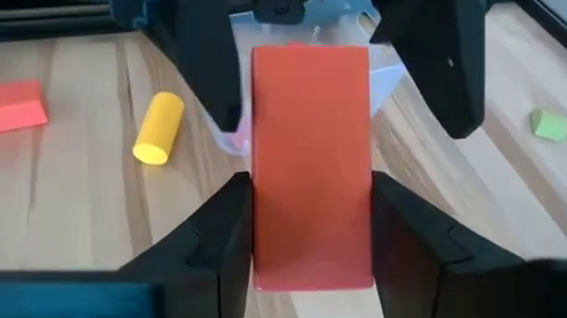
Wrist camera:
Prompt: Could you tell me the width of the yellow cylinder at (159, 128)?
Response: Somewhere near 3.1 cm.

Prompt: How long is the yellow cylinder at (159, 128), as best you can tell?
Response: Looks like 7.0 cm.

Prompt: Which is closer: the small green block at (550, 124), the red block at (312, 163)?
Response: The nearer one is the red block.

